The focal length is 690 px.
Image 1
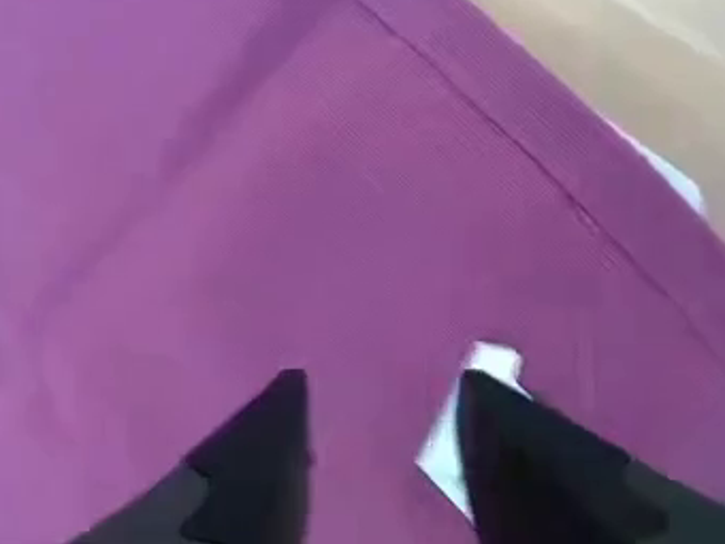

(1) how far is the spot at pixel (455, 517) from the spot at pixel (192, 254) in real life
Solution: 7.5 centimetres.
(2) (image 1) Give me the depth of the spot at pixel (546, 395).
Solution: 12.7 centimetres.
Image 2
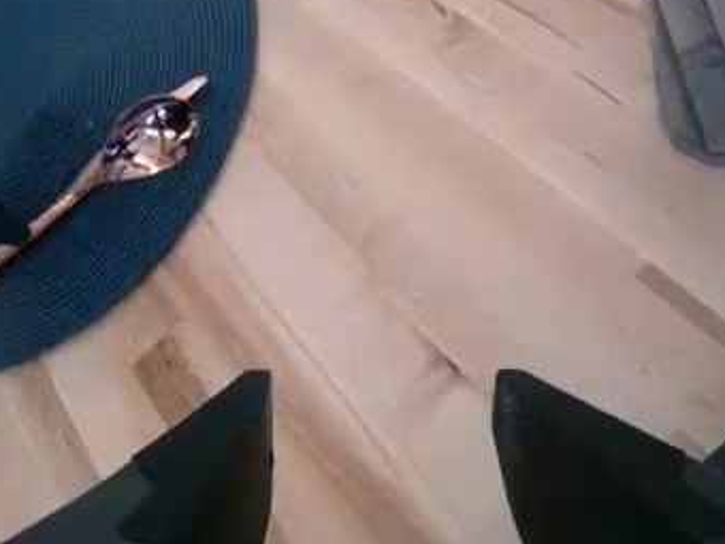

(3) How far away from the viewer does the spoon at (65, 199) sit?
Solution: 43.4 centimetres.
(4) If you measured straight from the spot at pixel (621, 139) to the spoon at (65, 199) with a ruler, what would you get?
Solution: 32.9 centimetres.
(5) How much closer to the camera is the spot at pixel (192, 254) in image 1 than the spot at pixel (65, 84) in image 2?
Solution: 33.5 centimetres.
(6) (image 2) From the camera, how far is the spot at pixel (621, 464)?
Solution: 7.4 centimetres.
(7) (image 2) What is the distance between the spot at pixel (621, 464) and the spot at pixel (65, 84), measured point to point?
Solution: 49.6 centimetres.
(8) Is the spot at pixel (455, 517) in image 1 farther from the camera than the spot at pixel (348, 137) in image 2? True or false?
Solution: False.
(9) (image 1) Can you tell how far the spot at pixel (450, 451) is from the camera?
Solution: 13.2 centimetres.
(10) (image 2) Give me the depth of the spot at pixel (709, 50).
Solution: 23.1 centimetres.
